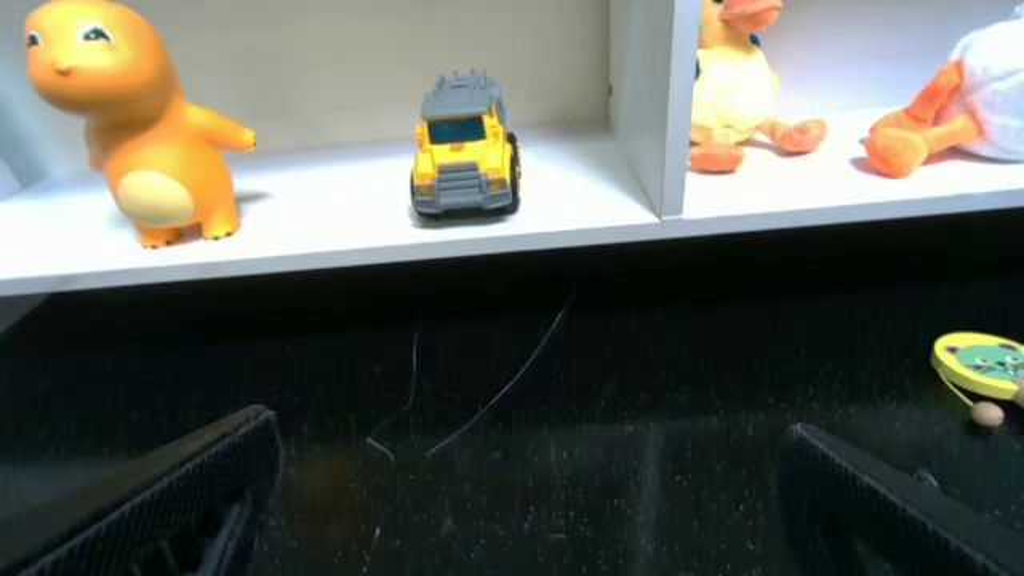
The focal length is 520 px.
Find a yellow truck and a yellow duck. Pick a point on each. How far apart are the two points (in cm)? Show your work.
Yellow truck: at (466, 148), depth ≈ 30.9 cm
Yellow duck: at (736, 80), depth ≈ 34.3 cm
Offset in the image plane ≈ 18.6 cm
Depth offset = 34.3 - 30.9 = 3.4 cm
Straight-line distance = √(offset in the image plane² + depth offset²) = √(18.6² + 3.4²) = 18.9 cm
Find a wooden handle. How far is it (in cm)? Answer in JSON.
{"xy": [1021, 394], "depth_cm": 28.1}
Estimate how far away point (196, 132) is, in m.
0.314
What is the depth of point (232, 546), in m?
0.086
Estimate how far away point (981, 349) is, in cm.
31.1
